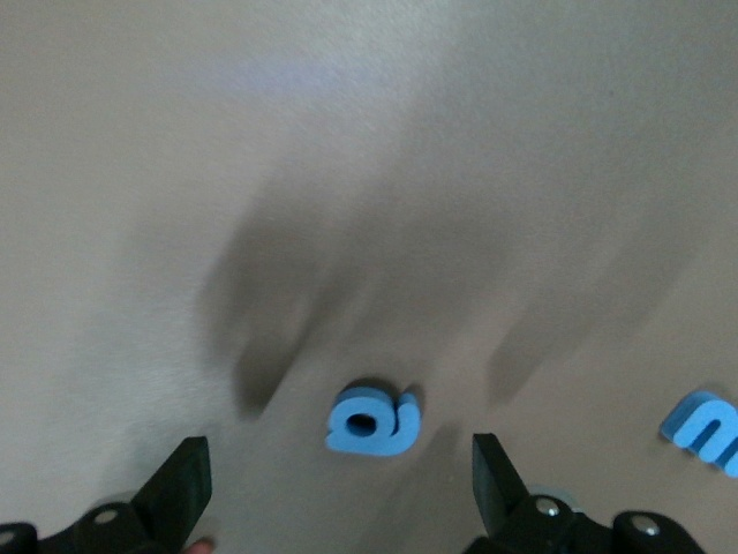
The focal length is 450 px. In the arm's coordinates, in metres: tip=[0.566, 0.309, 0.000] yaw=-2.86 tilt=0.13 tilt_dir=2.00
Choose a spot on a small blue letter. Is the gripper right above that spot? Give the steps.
Small blue letter: pixel (374, 419)
Spot straight below the gripper: (342, 441)
Offset right in the image: about 0.012 m
Offset up in the image: about 0.006 m
Image right, in the arm's axes = (cos(yaw), sin(yaw)) = (cos(-2.86), sin(-2.86)) = (-0.961, -0.278)
Image up, in the arm's axes = (-sin(yaw), cos(yaw)) = (0.278, -0.961)
Move = offset right * image right + offset up * image up = 0.012 * (-0.961, -0.278) + 0.006 * (0.278, -0.961) = (-0.010, -0.009) m
Target = tip + move = (0.566, 0.309) + (-0.010, -0.009) = (0.556, 0.300) m
Distance to move = sqrt((-0.010)^2 + (-0.009)^2) = 0.013 m
Lined up (within 0.02 m)? 0.013 < 0.02, so yes
